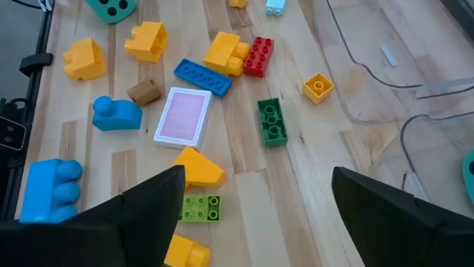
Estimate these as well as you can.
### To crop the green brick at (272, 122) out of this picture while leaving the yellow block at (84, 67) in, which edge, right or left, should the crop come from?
right

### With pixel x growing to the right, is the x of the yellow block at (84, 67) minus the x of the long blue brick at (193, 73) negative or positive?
negative

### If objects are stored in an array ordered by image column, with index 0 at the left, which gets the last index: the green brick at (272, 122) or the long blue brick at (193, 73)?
the green brick

